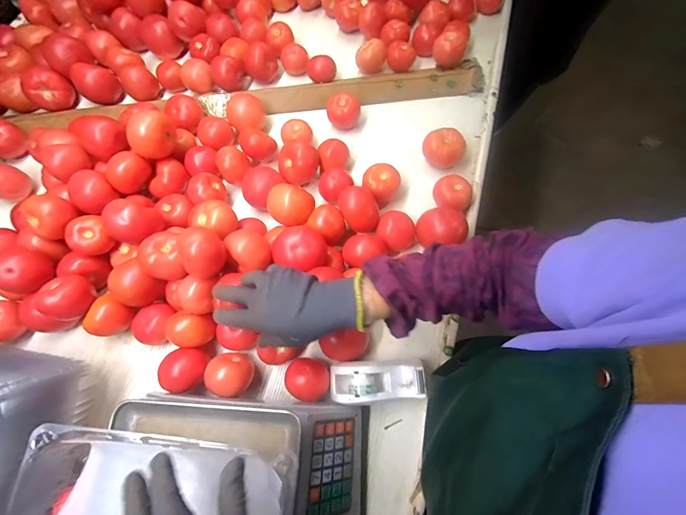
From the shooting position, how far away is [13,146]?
622mm

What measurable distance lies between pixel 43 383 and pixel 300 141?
1.682 feet

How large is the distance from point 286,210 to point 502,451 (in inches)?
16.35

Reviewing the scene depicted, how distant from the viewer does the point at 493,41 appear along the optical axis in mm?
683

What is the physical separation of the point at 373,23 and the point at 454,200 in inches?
19.50

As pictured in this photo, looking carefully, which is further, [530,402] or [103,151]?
[103,151]

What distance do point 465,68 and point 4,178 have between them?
98.1 centimetres

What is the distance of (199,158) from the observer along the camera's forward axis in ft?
1.864

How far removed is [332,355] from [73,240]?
0.455 m

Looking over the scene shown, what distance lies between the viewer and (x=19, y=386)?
341 millimetres

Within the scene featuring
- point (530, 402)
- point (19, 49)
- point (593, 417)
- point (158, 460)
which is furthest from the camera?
point (19, 49)

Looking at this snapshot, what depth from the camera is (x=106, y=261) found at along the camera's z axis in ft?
1.685

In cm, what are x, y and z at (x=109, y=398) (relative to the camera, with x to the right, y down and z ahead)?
(-39.1, 23.7, 49.3)

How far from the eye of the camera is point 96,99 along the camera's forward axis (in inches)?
26.01

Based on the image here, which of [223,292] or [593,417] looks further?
[223,292]

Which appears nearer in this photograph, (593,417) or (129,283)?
(593,417)

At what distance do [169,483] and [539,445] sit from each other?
0.284 meters

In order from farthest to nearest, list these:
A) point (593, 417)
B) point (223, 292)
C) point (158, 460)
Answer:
point (223, 292) → point (158, 460) → point (593, 417)

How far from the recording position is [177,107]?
60.3cm

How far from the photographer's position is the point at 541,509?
0.171 m

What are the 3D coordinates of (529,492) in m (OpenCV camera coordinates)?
(0.117, 0.148, 0.185)

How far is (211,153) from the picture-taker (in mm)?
586

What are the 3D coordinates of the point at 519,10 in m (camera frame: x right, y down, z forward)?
(0.601, -0.841, 1.001)
